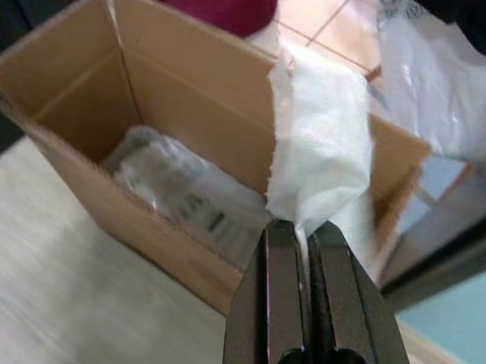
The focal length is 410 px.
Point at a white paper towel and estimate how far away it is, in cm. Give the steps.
Position in the image: (322, 152)
Opposite edges: (318, 225), (321, 56)
Size in the image = √((321 − 318)² + (225 − 56)²) = 169 px
True size ≈ 4.1 cm
Distance = focal length × true size ÷ size in the image = 410 × 4.1 ÷ 169 = 9.9 cm
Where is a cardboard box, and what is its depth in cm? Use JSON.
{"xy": [83, 79], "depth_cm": 52.7}
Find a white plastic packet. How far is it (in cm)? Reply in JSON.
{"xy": [200, 198], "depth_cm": 61.9}
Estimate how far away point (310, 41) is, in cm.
105.4
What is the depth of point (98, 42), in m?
0.515
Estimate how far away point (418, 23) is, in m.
0.641
